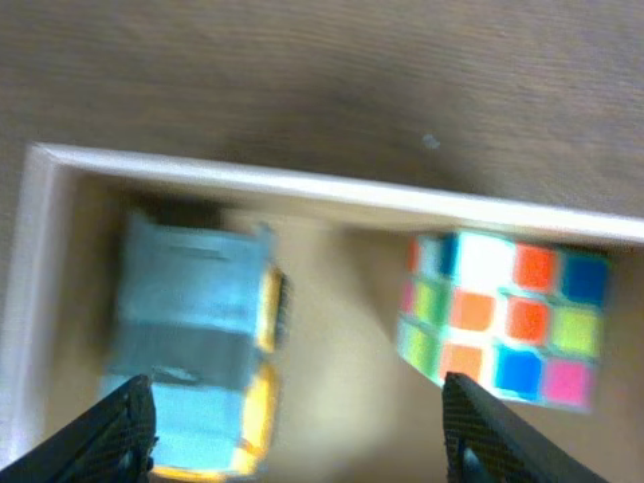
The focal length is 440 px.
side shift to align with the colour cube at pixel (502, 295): right: 0.077 m
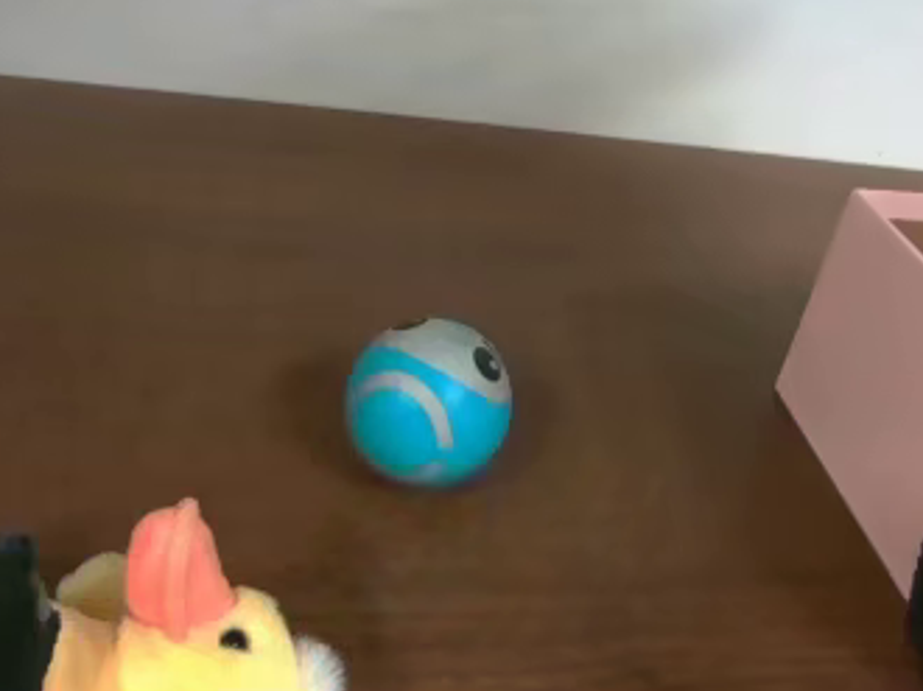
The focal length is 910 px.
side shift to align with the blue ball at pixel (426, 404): left: 0.021 m
